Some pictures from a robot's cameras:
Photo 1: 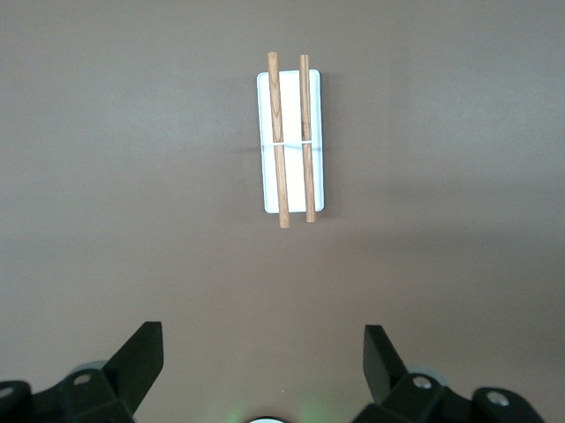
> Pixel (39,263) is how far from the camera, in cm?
It's 65.8 cm away.
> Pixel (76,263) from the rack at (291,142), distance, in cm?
I'd say 47.4 cm.
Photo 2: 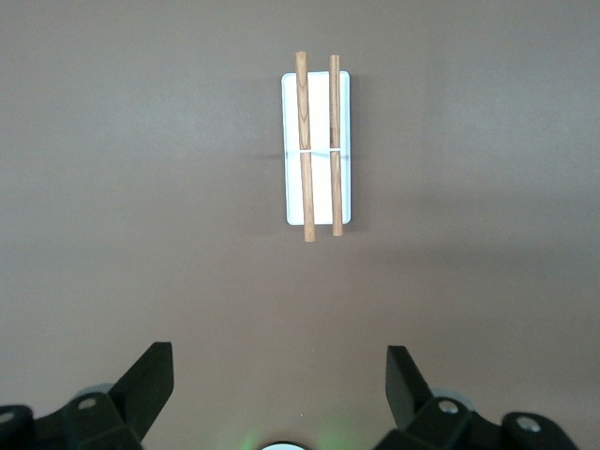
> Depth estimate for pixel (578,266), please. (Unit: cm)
Roughly 61.2 cm.
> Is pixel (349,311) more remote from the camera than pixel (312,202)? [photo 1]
yes
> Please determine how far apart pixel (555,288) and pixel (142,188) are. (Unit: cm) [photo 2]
Roughly 72.9 cm in a straight line.
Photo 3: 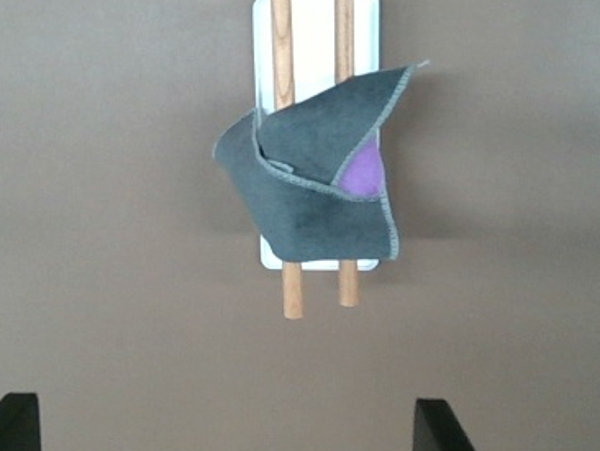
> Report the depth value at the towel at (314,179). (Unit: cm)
About 43.7 cm from the camera.
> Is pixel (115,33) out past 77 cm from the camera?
no
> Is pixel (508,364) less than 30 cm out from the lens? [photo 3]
no
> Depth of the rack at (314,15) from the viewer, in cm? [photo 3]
Estimated at 53.4 cm.
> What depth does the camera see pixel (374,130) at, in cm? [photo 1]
I'd say 59.1 cm.
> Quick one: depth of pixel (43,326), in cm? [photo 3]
Looks like 62.2 cm.
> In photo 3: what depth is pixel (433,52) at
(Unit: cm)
That's 53.6 cm.
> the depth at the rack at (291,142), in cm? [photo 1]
Looks like 58.2 cm.
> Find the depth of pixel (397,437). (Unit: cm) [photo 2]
Somewhere near 8.8 cm.
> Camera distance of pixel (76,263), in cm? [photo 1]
I'd estimate 65.6 cm.
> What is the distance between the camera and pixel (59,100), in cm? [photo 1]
Roughly 59.9 cm.
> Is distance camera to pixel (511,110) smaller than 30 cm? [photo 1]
no
